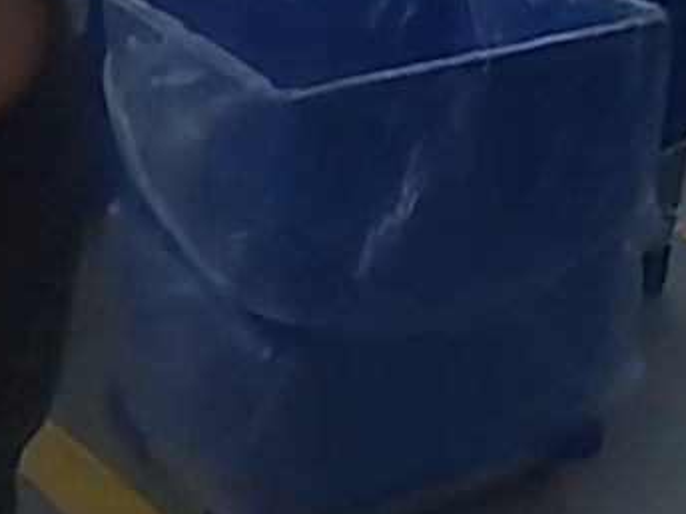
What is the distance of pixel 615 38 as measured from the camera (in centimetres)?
143.4

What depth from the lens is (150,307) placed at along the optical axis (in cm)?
149.4

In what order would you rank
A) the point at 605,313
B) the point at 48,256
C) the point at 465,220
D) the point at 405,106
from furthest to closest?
the point at 605,313, the point at 465,220, the point at 405,106, the point at 48,256

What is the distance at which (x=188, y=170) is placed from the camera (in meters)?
1.34

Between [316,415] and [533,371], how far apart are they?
26.8 centimetres

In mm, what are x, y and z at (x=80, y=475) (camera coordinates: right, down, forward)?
(-315, 262, 1575)

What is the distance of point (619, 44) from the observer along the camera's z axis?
1441mm

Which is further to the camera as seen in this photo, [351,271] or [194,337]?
[194,337]

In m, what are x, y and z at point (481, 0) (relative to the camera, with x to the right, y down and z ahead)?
(0.168, -0.311, 1.565)

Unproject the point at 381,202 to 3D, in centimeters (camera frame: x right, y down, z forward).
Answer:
(3.9, -5.5, 129.7)

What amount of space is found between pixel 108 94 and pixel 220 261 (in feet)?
0.88

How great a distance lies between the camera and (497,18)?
1526 millimetres

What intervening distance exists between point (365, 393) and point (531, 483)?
0.25 metres

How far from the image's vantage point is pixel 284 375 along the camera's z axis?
1.49m

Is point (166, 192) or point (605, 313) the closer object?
point (166, 192)

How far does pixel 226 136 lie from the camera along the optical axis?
1.28 metres

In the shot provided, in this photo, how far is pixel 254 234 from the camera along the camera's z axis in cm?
126.7

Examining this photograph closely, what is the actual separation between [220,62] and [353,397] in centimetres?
44.7

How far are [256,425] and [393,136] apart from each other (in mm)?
448

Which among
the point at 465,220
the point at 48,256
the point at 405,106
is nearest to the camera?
the point at 48,256

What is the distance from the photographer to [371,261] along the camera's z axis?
1287 mm

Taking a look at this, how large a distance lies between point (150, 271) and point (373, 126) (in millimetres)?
363
